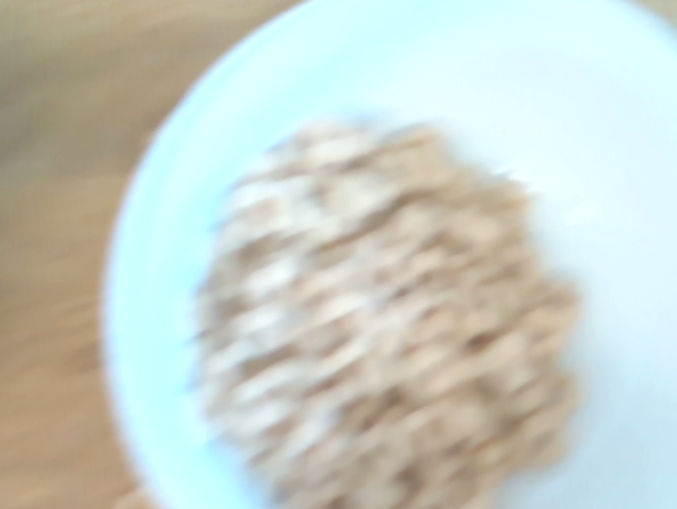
(1) What's the grasp width for the cereal?
Solution: 9.6 cm
(2) Report the depth value at the cereal.
Solution: 31.8 cm
